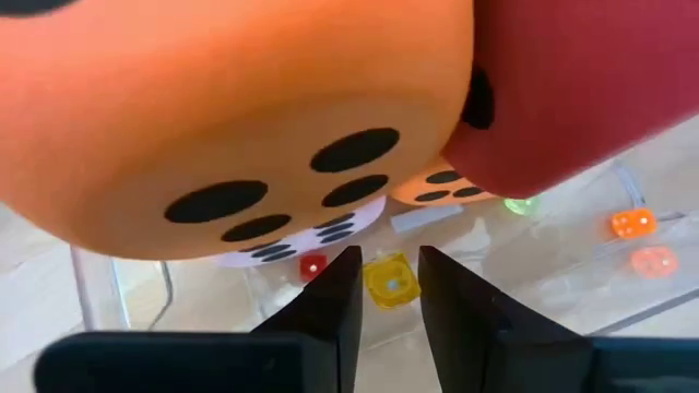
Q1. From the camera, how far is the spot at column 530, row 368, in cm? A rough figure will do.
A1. around 5 centimetres

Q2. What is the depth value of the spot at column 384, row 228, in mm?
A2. around 202 millimetres

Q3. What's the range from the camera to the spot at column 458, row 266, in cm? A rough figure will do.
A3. around 9 centimetres

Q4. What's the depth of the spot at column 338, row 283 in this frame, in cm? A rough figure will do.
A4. around 8 centimetres

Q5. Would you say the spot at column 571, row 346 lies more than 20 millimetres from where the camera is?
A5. yes

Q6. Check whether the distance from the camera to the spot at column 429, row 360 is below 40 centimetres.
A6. yes

